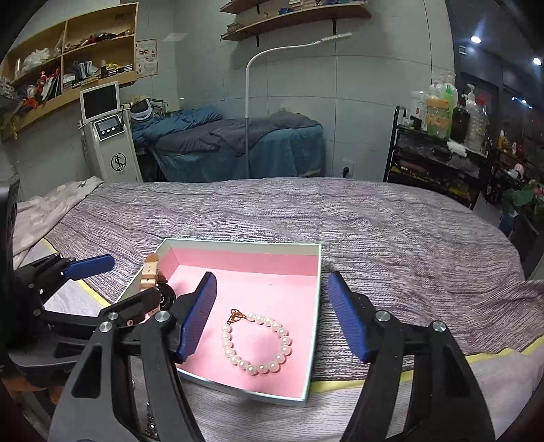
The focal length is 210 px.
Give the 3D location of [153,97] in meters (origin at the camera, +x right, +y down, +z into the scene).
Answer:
(-1.604, -1.653, 2.148)

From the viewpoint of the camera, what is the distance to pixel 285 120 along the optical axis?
1024 mm

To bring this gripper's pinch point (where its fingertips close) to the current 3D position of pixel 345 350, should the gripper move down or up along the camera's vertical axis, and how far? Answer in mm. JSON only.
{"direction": "down", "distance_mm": 75}

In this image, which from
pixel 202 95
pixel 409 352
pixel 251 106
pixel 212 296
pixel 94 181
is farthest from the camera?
pixel 202 95

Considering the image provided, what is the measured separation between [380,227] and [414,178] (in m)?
0.42

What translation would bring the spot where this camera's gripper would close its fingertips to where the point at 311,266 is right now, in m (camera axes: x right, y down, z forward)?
(0.043, 0.015, 0.096)

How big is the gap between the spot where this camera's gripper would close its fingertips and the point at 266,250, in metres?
0.10

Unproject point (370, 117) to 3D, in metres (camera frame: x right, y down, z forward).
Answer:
(0.596, -0.615, 1.055)

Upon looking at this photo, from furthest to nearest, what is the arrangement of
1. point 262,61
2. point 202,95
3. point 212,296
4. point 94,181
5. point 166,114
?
point 166,114, point 202,95, point 262,61, point 94,181, point 212,296

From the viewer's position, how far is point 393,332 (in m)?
0.06

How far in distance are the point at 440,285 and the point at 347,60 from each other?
1.31 metres

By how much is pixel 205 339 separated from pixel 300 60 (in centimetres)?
158.1

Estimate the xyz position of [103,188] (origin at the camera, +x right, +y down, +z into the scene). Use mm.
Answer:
(-633, -119, 595)

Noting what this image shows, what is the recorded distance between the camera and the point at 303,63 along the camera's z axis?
1139mm

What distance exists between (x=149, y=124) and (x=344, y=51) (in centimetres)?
165.1

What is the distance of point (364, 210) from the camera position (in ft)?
1.06

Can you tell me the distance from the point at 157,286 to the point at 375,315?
0.22 meters

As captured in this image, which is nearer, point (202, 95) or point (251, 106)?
point (251, 106)

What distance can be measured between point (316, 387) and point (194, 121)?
1.94 meters

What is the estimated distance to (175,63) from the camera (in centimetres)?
211.9

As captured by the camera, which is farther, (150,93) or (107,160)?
(150,93)

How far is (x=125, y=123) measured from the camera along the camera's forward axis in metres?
1.21

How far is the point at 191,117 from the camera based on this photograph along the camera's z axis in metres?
1.65

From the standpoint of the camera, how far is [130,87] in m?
1.84

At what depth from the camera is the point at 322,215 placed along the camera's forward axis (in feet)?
1.10

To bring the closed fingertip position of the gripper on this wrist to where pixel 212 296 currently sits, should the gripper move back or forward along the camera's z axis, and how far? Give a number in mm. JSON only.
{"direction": "back", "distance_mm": 19}

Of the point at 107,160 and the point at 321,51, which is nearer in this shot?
the point at 321,51
